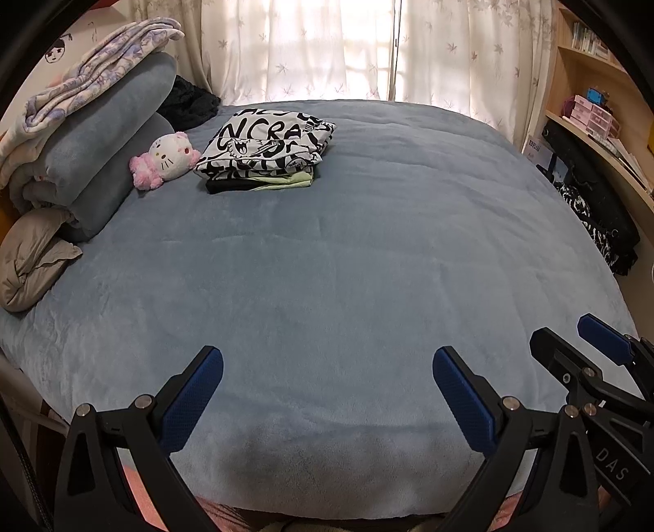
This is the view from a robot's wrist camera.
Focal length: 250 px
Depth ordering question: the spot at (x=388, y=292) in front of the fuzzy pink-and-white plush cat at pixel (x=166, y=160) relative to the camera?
Yes.
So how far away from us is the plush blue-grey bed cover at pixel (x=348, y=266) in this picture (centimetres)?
38.7 centimetres.
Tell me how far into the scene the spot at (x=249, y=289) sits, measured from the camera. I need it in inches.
14.2 inches.
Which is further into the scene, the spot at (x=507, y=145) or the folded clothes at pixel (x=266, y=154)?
The spot at (x=507, y=145).
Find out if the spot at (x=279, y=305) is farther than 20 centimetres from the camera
Yes.
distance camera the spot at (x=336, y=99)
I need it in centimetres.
107.8 centimetres.
